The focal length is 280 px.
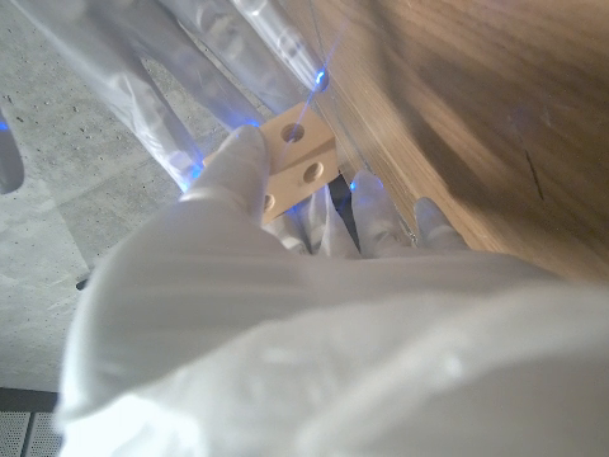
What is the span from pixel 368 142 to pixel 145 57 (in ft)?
0.92

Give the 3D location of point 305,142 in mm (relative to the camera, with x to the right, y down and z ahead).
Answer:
(1, -35, 127)

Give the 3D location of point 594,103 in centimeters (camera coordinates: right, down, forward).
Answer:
(9.1, -3.6, 8.0)

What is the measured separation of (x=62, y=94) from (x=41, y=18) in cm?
59.1

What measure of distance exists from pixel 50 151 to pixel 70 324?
656 millimetres

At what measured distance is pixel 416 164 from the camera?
0.24m

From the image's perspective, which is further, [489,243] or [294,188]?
[489,243]

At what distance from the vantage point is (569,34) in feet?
0.27

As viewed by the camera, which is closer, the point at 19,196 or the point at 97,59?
the point at 97,59

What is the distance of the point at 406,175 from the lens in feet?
0.90

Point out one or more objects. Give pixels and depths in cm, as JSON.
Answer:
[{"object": "block", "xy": [293, 160], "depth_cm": 12.3}]

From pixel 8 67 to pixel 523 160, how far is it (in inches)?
30.27

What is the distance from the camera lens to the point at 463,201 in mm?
182

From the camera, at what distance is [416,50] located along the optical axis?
0.555ft

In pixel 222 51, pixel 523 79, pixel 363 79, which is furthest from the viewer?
pixel 363 79

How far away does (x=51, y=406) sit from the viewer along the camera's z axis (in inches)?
51.52

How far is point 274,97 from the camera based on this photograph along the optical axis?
0.18 m

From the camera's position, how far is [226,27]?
6.18 inches
